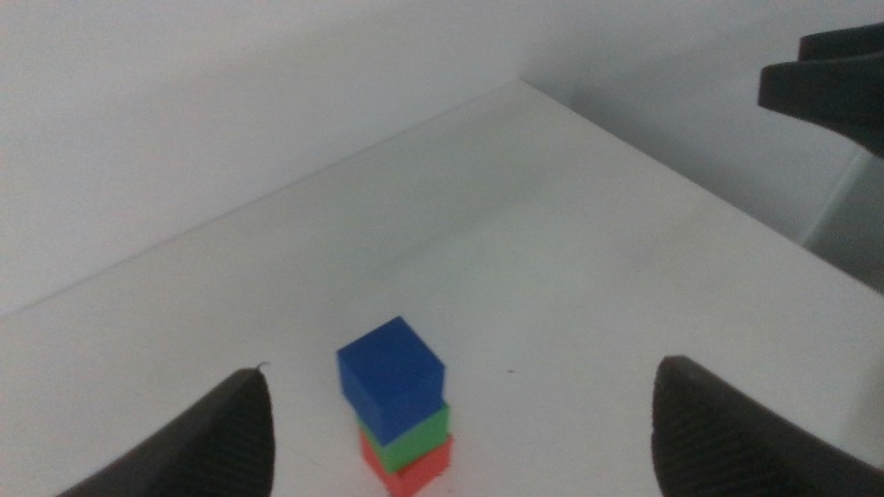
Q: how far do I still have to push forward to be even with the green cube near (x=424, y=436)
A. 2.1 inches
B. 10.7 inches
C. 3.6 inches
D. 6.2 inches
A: B.
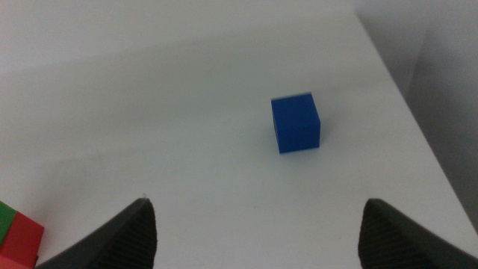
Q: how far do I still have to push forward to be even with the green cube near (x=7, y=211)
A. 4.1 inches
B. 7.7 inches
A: B.
